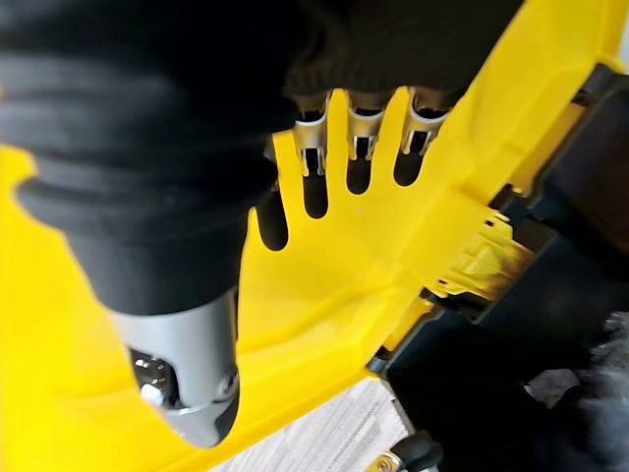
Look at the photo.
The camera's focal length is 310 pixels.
viewer distance to the surface at column 266, row 196 (m):
0.07
larger camera distance the surface at column 577, row 30 or the surface at column 302, row 109:
surface at column 577, row 30
closest between the surface at column 26, row 250 and the surface at column 431, row 39:
surface at column 431, row 39
the surface at column 141, row 266 depth estimate (m):
0.06
the surface at column 428, row 72 camera range (m):
0.07
